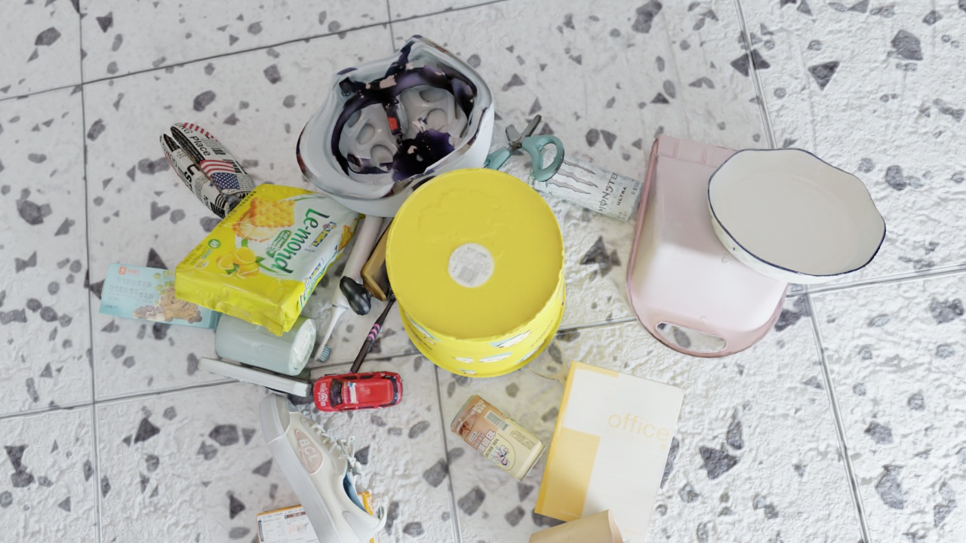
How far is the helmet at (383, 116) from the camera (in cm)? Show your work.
Edges: (304, 178), (482, 78)
Actual span parallel to the image plane ≈ 27.2 cm
Span in the image = √((482 - 304)² + (178 - 78)²) = 204 px
Focal length ≈ 690 px
Depth = focal length × actual span / span in the image = 690 × 27.2 / 204 = 92.0 cm
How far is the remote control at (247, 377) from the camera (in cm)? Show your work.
Edges: (198, 362), (311, 391)
Actual span parallel to the image plane ≈ 15.9 cm
Span in the image = √((311 - 198)² + (391 - 362)²) = 117 px
Depth = focal length × actual span / span in the image = 690 × 15.9 / 117 = 93.8 cm
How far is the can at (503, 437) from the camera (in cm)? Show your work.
Edges: (459, 409), (534, 464)
Actual span parallel to the image plane ≈ 11.9 cm
Span in the image = √((534 - 459)² + (464 - 409)²) = 93 px
Depth = focal length × actual span / span in the image = 690 × 11.9 / 93 = 88.3 cm
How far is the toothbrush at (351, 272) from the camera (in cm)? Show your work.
Edges: (376, 216), (317, 361)
Actual span parallel to the image plane ≈ 21.8 cm
Span in the image = √((376 - 317)² + (361 - 216)²) = 157 px
Depth = focal length × actual span / span in the image = 690 × 21.8 / 157 = 95.8 cm
